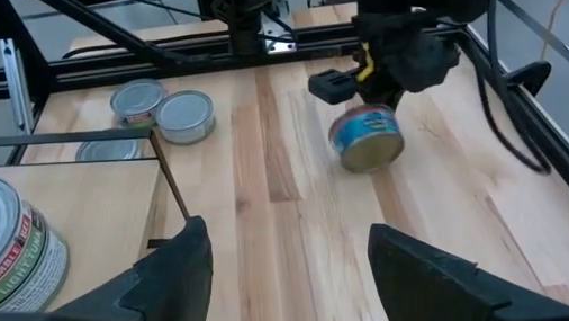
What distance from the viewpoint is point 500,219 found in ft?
1.41

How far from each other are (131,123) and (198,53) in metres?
0.20

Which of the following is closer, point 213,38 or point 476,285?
point 476,285

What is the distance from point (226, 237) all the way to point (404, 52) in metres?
0.28

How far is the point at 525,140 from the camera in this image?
1.653 feet

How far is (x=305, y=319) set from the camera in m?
0.36

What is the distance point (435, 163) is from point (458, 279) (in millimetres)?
447

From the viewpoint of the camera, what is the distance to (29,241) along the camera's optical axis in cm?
20.9

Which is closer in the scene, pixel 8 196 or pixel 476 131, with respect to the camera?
pixel 8 196

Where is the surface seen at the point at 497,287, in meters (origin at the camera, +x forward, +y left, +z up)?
(0.067, -0.038, -0.023)

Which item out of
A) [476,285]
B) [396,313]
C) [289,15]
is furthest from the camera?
[289,15]

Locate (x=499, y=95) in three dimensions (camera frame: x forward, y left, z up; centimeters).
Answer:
(56.0, -31.6, 9.6)

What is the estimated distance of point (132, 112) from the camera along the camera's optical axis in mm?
526

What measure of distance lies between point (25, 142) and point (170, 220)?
0.19 m

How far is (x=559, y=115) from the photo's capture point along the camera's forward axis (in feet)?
5.71

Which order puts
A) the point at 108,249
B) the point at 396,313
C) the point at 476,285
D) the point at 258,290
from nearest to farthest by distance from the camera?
the point at 476,285 → the point at 396,313 → the point at 108,249 → the point at 258,290

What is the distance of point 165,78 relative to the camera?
2.065ft

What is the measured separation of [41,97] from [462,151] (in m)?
0.67

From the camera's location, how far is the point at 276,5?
70.9 cm

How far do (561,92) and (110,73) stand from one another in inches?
80.30

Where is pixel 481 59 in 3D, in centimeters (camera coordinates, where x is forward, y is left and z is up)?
(60.6, -31.3, 16.1)

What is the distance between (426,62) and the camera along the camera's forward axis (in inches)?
15.18

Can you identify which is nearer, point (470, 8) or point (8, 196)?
point (8, 196)
